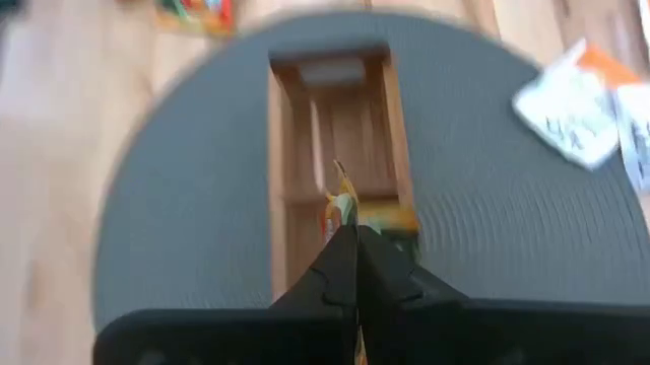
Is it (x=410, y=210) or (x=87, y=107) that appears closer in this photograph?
(x=410, y=210)

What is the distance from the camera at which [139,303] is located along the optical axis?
0.230 metres

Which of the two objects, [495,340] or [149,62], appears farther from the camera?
[149,62]

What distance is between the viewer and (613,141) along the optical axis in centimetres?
21.5

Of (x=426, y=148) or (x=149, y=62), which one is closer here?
(x=426, y=148)

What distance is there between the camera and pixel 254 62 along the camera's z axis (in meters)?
0.262

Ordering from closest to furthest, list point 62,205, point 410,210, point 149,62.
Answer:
point 410,210 → point 62,205 → point 149,62

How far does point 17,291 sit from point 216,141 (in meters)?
0.184

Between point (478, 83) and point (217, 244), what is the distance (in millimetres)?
221

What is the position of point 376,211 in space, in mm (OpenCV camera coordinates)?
(30, 14, 179)

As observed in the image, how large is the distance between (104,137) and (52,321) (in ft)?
0.465

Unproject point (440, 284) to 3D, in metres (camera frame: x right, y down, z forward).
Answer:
(0.024, 0.020, 0.067)

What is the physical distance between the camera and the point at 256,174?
0.241 meters

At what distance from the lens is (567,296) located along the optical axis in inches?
7.93

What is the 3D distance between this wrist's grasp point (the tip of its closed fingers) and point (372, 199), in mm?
77

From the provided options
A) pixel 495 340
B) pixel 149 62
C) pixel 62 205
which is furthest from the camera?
pixel 149 62

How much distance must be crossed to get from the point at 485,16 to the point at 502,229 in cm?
16.4

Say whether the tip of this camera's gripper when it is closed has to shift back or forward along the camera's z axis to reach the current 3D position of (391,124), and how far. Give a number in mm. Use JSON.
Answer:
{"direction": "forward", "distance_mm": 81}

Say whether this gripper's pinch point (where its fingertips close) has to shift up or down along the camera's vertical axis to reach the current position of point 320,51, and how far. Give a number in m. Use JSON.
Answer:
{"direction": "up", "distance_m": 0.093}

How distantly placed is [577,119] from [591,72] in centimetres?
4.0

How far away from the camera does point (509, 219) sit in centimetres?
21.6

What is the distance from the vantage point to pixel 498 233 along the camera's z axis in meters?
0.215

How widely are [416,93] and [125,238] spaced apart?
24.1cm

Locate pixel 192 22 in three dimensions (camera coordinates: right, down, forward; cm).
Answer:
(-11.0, -13.9, 27.8)

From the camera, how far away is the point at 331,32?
260mm

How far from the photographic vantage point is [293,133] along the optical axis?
8.69 inches

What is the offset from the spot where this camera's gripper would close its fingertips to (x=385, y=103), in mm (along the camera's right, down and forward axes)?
(28, -68, 89)
